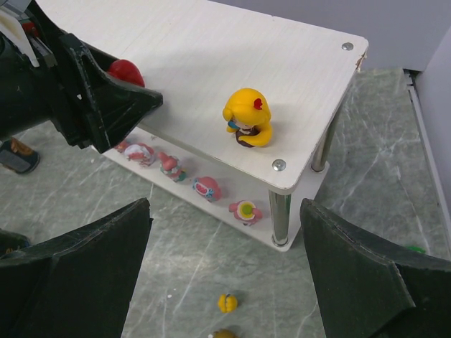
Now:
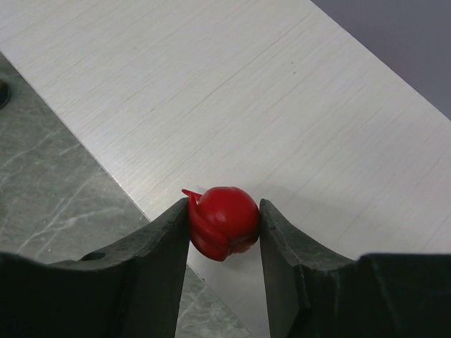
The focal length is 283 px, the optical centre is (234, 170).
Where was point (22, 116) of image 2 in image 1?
[49, 168]
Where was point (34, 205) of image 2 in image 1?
[67, 225]
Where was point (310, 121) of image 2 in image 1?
[181, 39]
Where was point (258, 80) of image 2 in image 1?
[151, 33]
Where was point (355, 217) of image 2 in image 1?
[213, 69]
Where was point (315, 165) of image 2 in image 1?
[187, 55]
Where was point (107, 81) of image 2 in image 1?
hidden
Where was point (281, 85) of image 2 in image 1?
[164, 31]
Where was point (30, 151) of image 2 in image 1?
[59, 189]
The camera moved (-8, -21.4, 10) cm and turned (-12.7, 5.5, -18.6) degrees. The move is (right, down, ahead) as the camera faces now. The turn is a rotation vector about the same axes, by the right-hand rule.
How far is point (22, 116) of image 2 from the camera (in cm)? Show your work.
Same point in image 1: (49, 168)
Lens distortion: small
With the camera's turn undone = (49, 168) rotated by (12.7, -5.5, 18.6) degrees = (19, 30)
Shift in y = 30 - 116 = -86 px
Pixels from centre = 30 - 170 = -140 px
Depth = (focal length * move down - pixels from centre * move ahead) / shift = (283 * (-21.4) - (-140) * 10) / (-86) = (-6056.2 - (-1400)) / (-86) = -4656.2 / (-86) = 54.1 cm
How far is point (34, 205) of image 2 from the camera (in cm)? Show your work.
Same point in image 1: (67, 225)
Lens distortion: small
With the camera's turn undone = (67, 225) rotated by (12.7, -5.5, 18.6) degrees = (29, 100)
Shift in y = 100 - 205 = -105 px
Pixels from centre = 100 - 170 = -70 px
Depth = (focal length * move down - pixels from centre * move ahead) / shift = (283 * (-21.4) - (-70) * 10) / (-105) = (-6056.2 - (-700)) / (-105) = -5356.2 / (-105) = 51.0 cm
